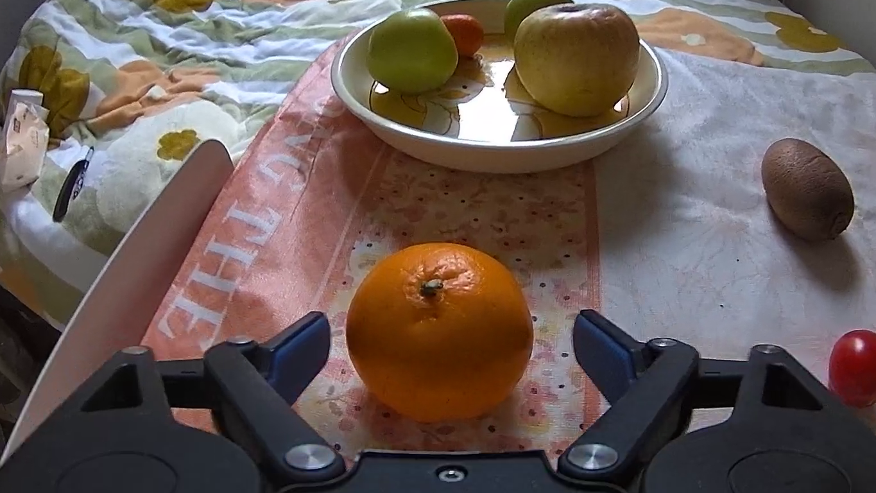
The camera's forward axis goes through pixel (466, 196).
position of the kiwi wrt camera, x right, y up, z backward, units inches? Answer: 7.1, 0.4, -7.5
Estimate where the green apple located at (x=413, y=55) is relative to the camera in 3D, returning x, y, z in inches with axes x right, y up, z backward. Answer: -0.9, 3.6, -10.6
